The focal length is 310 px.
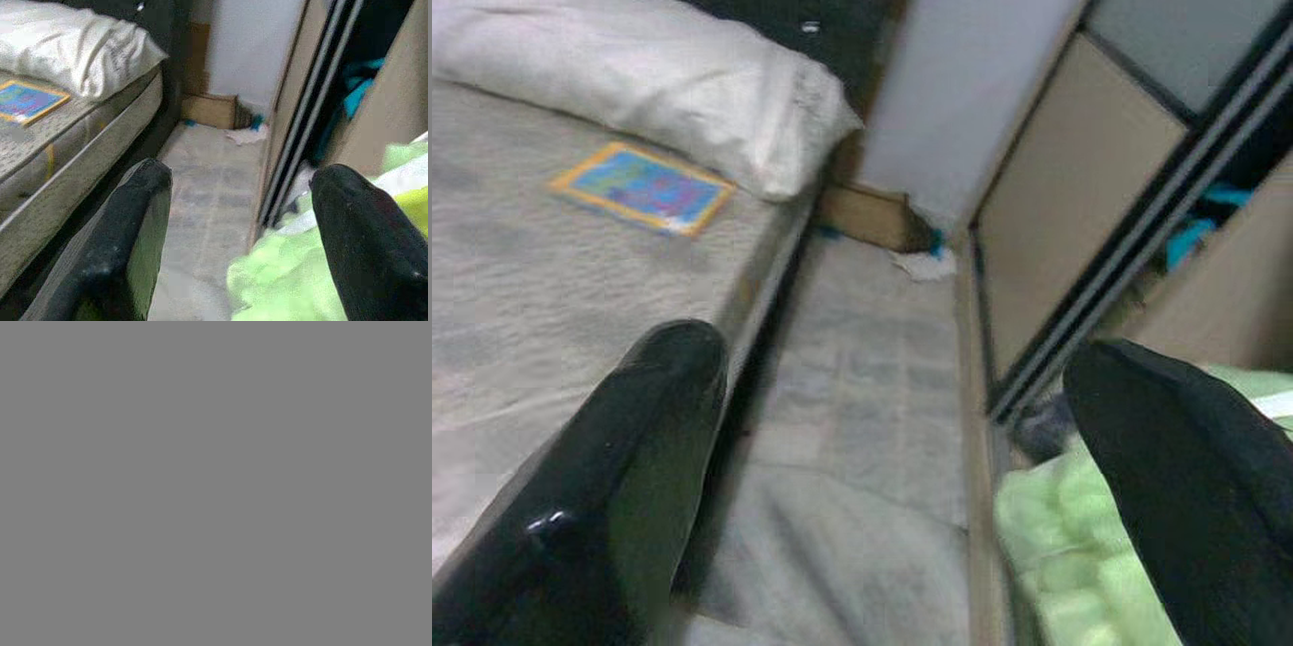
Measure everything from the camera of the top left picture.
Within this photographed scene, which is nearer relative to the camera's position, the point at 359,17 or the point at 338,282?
the point at 338,282

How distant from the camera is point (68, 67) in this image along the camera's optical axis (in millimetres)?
834

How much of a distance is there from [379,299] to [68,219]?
877mm

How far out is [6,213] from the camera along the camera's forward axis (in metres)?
0.604

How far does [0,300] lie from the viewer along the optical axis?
64.7cm

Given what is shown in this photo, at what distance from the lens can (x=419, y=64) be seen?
0.660 m

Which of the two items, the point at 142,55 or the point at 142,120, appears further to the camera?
the point at 142,120

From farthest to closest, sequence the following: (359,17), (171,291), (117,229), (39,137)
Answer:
(171,291) > (39,137) > (359,17) > (117,229)

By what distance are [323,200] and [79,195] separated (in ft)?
2.796

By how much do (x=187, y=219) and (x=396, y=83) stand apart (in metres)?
0.787

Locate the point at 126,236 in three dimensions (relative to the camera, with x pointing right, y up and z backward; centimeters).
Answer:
(-1.7, -1.5, -6.1)

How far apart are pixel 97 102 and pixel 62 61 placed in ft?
0.453

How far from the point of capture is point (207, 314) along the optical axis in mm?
883

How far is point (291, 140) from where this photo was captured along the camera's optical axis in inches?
32.84

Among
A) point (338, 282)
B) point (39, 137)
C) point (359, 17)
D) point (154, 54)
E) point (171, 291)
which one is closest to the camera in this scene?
point (338, 282)

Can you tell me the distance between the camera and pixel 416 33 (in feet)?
2.075

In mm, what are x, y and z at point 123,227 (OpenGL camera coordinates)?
(-19, -14, -63)

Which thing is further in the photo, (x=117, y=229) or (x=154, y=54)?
(x=154, y=54)

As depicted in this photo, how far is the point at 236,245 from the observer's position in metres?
1.078

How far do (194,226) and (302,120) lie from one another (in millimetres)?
562

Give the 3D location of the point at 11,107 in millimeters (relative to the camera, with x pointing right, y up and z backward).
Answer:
(-521, 138, -794)

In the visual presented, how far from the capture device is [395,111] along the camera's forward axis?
0.728 metres

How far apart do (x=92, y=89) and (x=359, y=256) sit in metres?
0.870
